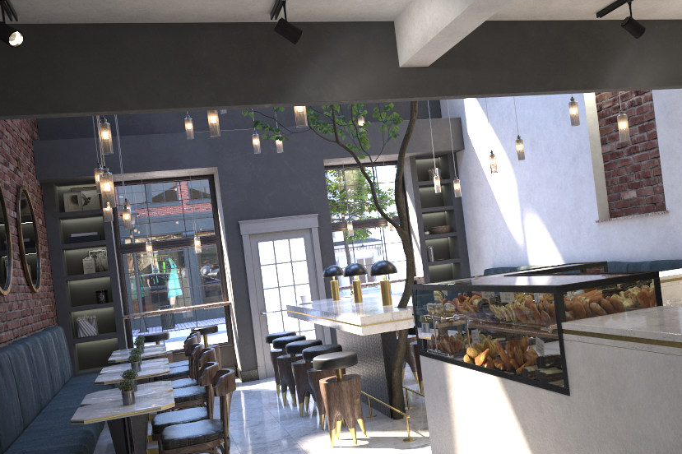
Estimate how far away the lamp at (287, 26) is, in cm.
397.6
